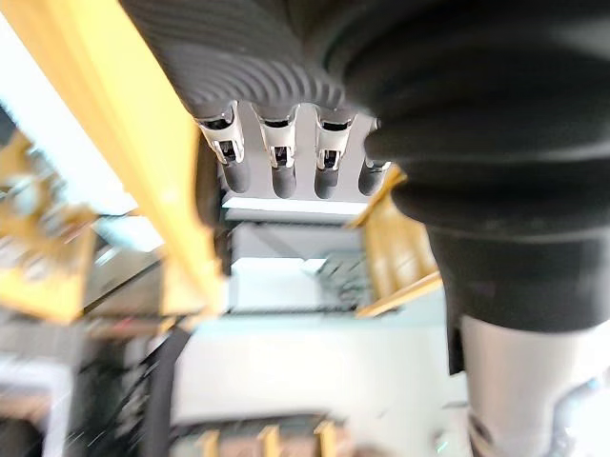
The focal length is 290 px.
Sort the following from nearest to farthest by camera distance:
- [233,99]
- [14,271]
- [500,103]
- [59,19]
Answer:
1. [500,103]
2. [233,99]
3. [59,19]
4. [14,271]

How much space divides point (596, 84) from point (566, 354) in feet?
0.16

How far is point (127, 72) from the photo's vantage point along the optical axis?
0.751ft

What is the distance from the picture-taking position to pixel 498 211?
5.4 cm

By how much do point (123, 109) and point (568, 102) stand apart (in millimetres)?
286

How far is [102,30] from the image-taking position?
0.19 meters

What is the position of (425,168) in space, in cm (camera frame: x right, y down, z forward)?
(2.5, -1.6, 6.5)

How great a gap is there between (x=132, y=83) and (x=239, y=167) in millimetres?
167

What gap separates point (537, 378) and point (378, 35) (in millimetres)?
76

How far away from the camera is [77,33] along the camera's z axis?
0.593 ft

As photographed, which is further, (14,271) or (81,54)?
(14,271)

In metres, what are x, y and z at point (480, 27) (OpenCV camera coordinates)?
(0.027, -0.034, 0.046)

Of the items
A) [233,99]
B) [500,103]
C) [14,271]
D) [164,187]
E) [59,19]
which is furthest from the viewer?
[14,271]

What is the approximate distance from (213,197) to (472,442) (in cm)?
53.1

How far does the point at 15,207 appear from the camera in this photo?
71.1cm

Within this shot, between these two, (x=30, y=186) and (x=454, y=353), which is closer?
(x=454, y=353)

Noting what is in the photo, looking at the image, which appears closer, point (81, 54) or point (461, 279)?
point (461, 279)

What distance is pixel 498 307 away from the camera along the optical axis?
0.205 feet

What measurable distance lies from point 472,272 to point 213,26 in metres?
0.08

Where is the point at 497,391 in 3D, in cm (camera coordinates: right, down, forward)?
(4.4, 3.7, 7.0)

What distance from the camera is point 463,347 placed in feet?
0.25

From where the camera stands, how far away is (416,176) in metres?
0.07

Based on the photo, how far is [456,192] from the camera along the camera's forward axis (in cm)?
6.1
